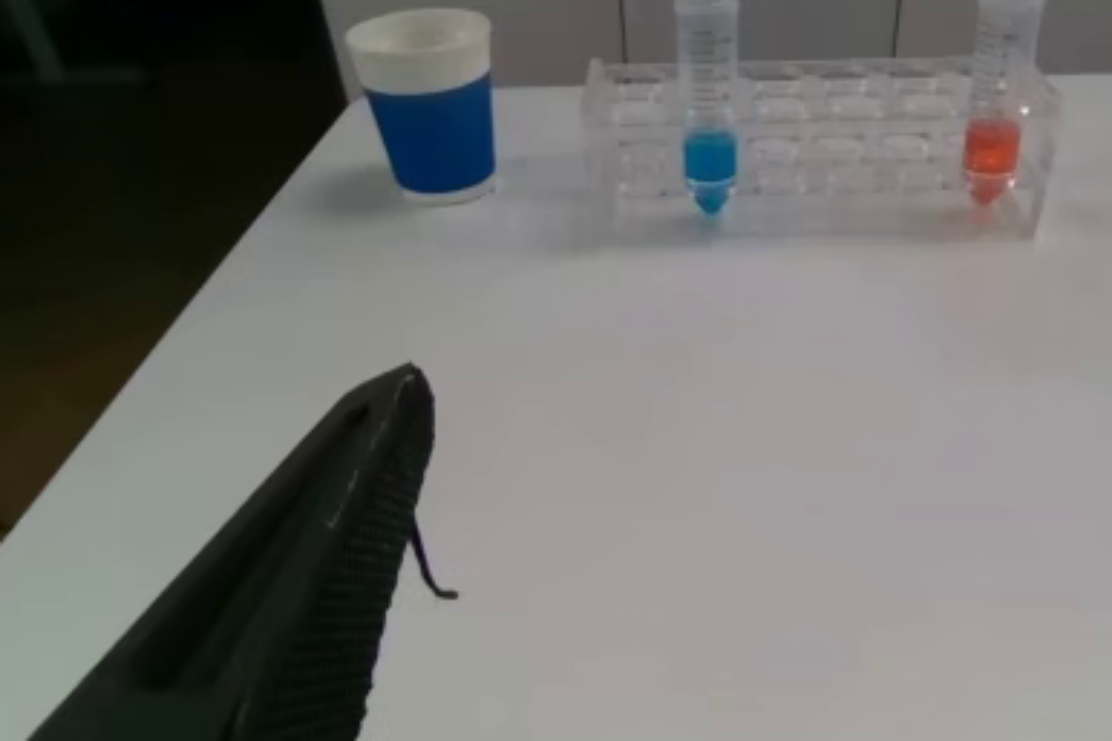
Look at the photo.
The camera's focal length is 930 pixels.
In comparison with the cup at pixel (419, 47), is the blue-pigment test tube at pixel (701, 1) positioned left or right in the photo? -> right
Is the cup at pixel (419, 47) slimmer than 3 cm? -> no
